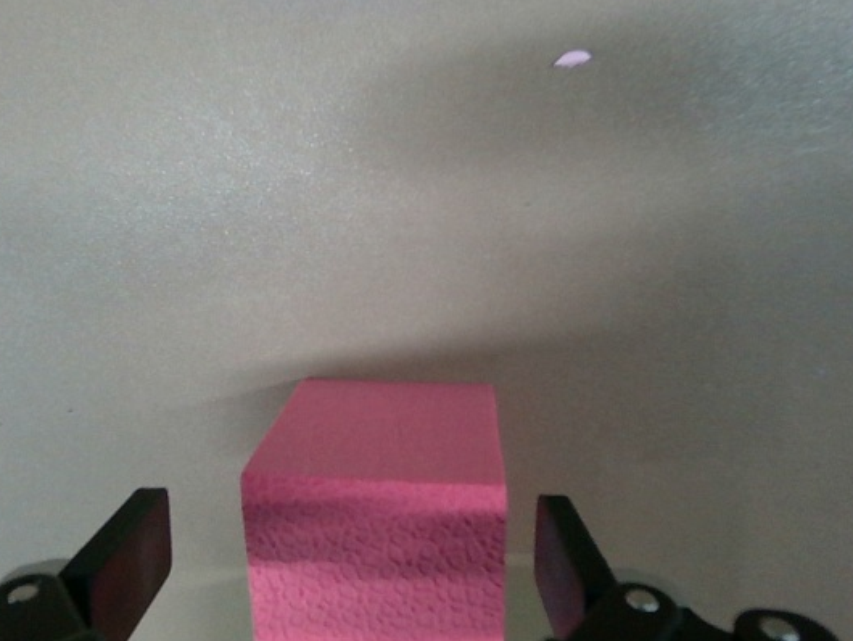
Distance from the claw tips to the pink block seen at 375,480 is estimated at 0.034 m.
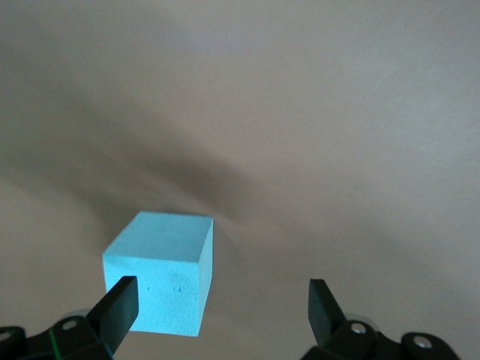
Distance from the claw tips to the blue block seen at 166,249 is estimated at 0.043 m.
